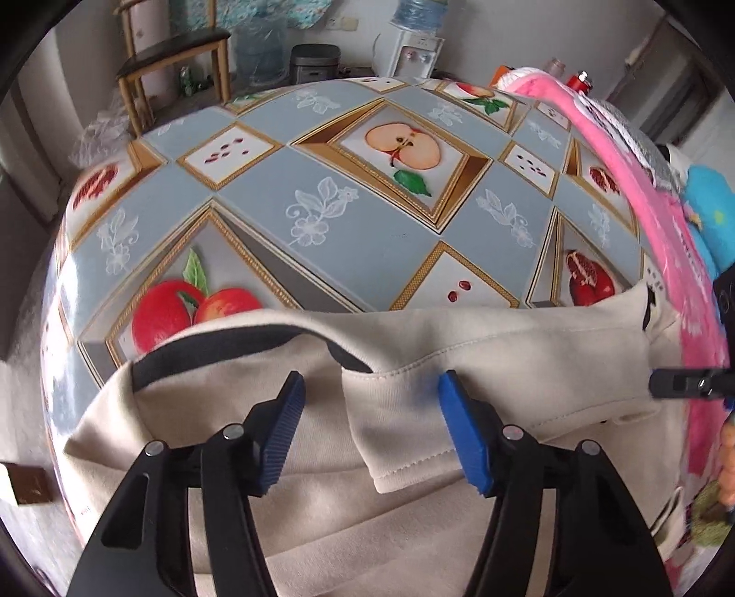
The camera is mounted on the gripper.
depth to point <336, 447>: 11 cm
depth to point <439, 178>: 20 cm
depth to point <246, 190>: 17 cm
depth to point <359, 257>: 16 cm
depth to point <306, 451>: 11 cm
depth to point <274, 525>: 9 cm
